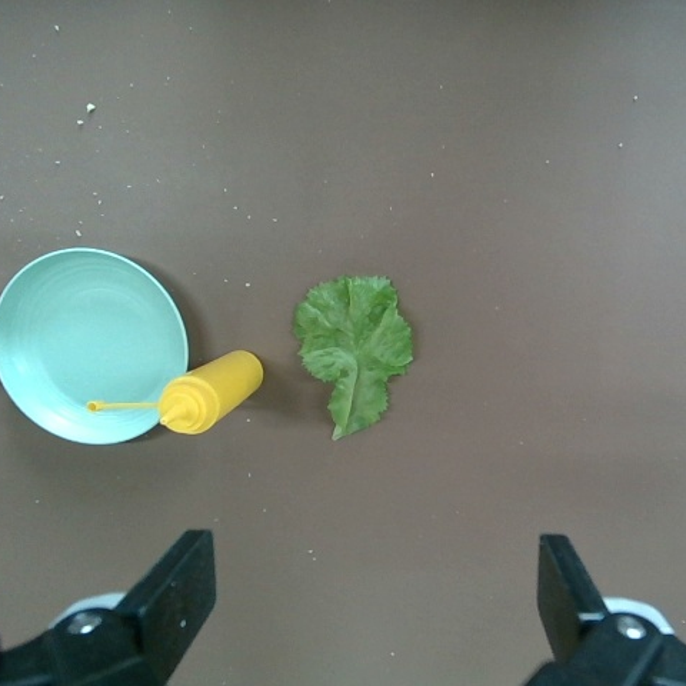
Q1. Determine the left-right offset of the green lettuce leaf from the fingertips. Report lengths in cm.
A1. left by 5.2

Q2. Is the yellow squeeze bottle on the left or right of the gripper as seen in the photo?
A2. left

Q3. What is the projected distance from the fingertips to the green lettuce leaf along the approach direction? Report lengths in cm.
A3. 40.0

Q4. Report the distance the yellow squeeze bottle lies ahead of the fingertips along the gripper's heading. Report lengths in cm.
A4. 26.6

